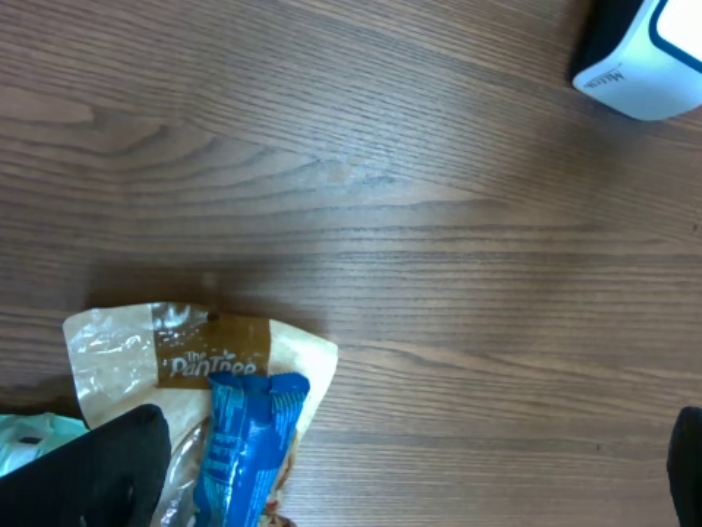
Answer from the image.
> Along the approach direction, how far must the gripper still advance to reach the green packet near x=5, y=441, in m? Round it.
The green packet near x=5, y=441 is 0.12 metres ahead.
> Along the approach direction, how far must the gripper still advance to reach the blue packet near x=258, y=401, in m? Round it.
The blue packet near x=258, y=401 is 0.14 metres ahead.
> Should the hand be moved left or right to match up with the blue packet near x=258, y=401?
Left!
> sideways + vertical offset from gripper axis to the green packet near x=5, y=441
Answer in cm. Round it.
Shift 22 centimetres to the left and 13 centimetres down.
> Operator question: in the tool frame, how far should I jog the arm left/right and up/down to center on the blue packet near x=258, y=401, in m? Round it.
In the gripper's own frame, pointing the fingers straight at the blue packet near x=258, y=401 calls for a shift of 0.09 metres to the left and 0.12 metres down.
